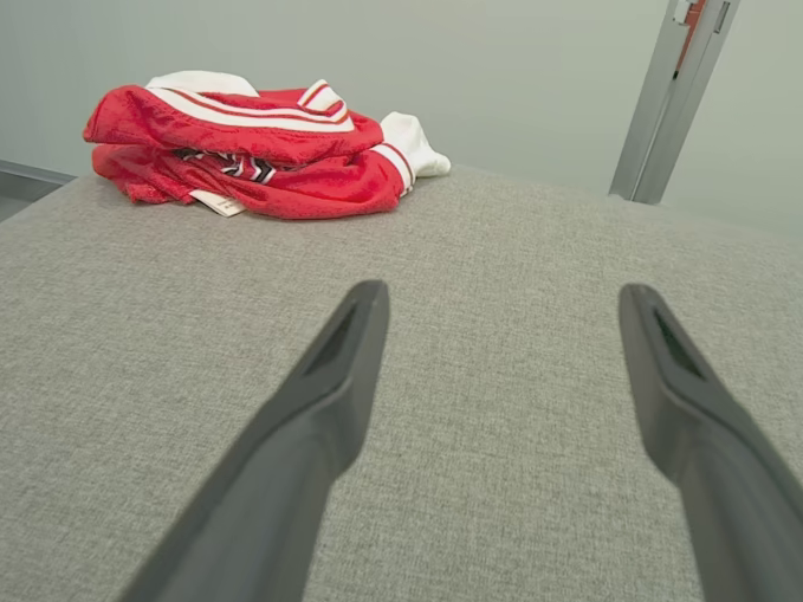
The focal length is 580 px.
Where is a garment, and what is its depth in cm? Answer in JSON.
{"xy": [188, 133], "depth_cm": 33.3}
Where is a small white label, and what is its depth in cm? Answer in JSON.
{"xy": [215, 201], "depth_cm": 34.5}
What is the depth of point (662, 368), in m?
0.083
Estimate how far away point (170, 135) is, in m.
0.333
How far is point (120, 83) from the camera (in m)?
0.798
